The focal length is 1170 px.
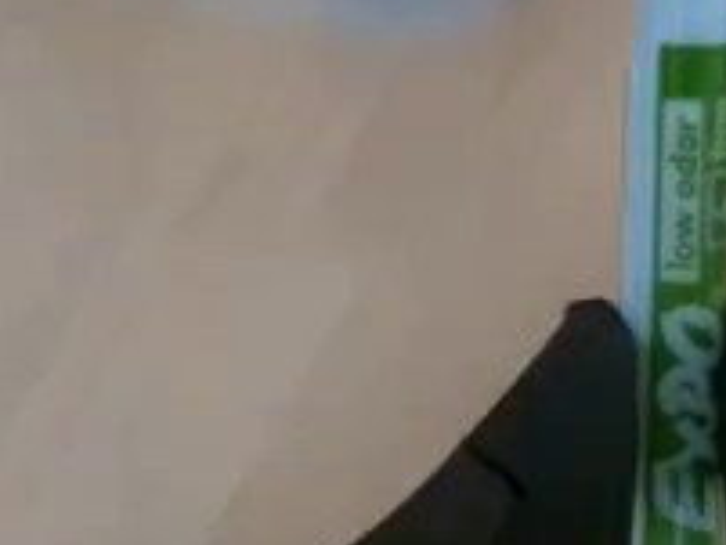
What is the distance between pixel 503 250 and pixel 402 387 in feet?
0.074

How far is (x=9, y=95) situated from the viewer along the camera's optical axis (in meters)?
0.166

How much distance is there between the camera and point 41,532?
15.7cm

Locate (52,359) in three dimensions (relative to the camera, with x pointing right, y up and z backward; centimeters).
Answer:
(-3.9, -1.1, -16.0)

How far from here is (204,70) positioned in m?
0.165

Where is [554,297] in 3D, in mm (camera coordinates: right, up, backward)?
(26, -3, -158)

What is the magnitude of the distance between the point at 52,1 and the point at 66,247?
35 mm

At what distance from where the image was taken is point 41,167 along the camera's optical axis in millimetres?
164

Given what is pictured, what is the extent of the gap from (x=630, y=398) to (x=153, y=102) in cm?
9.9

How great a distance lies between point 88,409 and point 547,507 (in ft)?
0.334

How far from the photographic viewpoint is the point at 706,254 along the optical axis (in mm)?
92

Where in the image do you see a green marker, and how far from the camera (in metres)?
[688,110], 0.091 metres

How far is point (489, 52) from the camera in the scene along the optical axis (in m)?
0.163

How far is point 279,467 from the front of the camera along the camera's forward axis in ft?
0.515

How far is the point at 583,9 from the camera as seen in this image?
0.163 m
